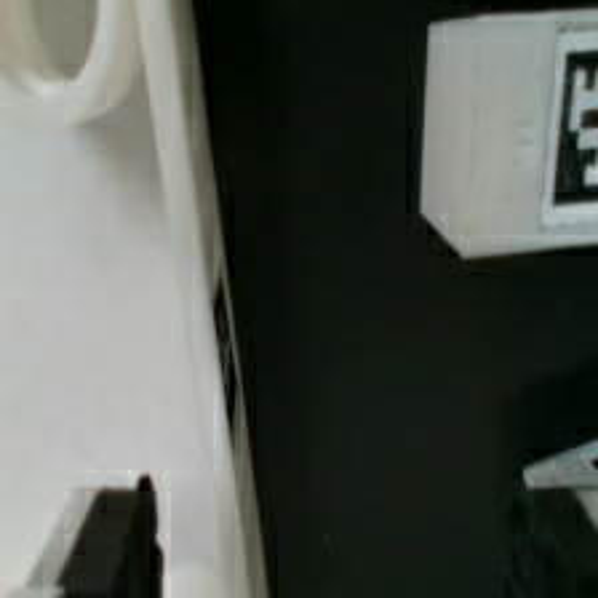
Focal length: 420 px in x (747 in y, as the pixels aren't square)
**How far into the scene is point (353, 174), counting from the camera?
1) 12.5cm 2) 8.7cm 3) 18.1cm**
1

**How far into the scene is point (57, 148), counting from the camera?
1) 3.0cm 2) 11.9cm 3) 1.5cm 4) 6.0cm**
2

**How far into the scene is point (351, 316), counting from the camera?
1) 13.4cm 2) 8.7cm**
1

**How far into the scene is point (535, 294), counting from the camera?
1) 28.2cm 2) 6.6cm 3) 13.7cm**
3

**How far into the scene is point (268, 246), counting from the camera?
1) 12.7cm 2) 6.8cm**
1

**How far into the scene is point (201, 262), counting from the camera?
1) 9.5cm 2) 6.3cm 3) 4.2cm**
1

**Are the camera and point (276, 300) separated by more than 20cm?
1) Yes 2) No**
2

